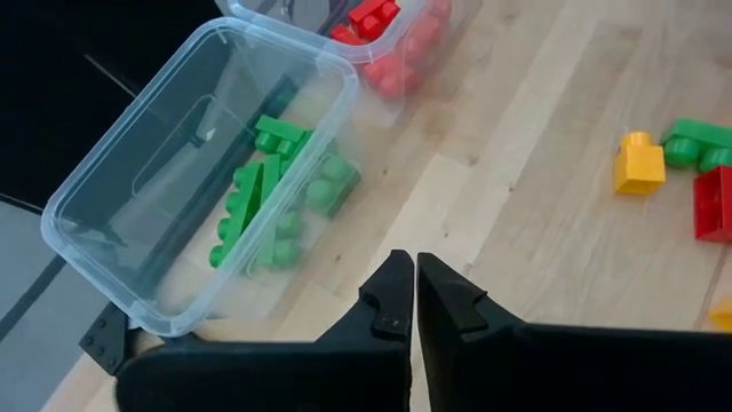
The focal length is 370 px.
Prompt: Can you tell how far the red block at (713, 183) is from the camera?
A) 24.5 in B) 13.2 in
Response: B)

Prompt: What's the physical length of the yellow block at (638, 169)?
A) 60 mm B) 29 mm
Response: A)

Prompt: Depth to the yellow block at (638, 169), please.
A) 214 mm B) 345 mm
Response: B)

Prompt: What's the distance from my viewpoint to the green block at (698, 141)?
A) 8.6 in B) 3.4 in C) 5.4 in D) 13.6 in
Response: D)

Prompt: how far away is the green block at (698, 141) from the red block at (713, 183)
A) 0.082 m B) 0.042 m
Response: B)

